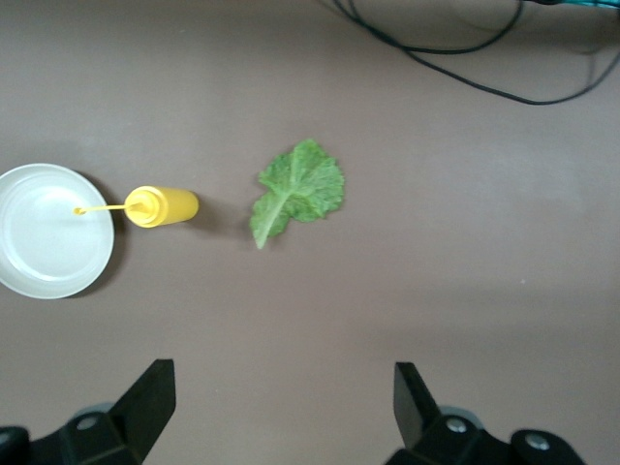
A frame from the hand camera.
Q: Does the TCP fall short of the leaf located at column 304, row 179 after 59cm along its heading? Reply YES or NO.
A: NO
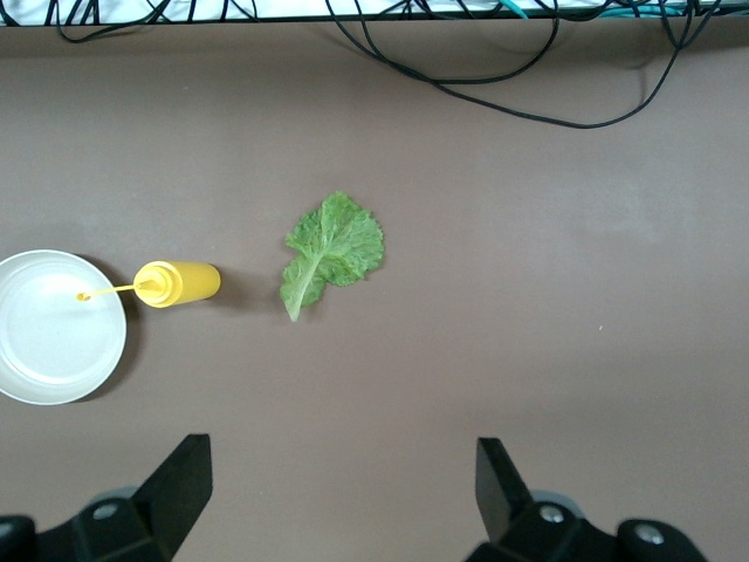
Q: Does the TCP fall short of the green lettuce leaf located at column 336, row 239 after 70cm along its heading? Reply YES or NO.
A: NO
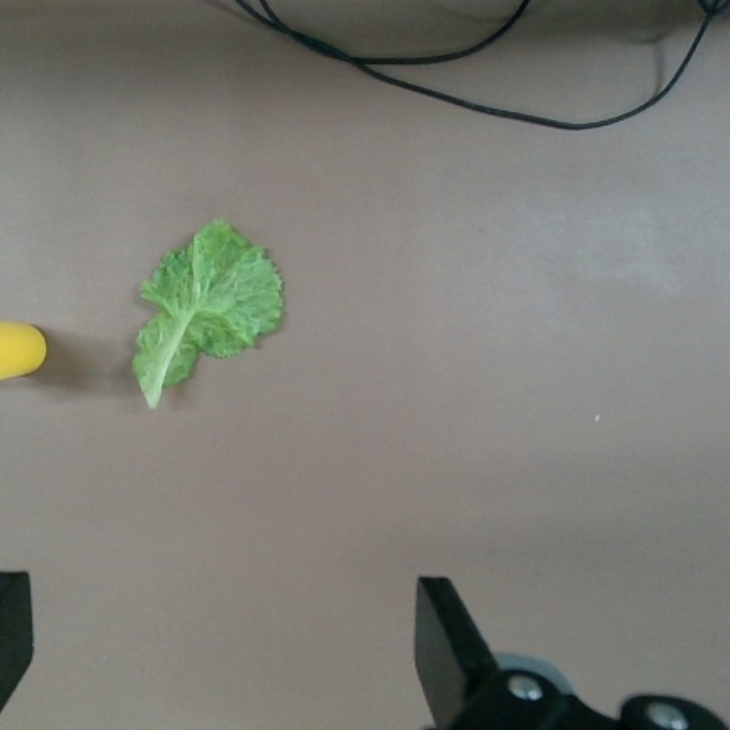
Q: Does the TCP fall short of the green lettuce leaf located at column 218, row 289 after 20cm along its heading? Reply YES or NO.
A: YES
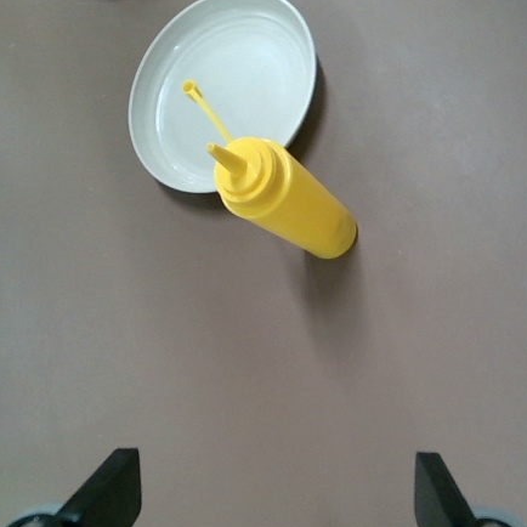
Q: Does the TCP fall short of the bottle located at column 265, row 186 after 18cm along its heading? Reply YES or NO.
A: NO
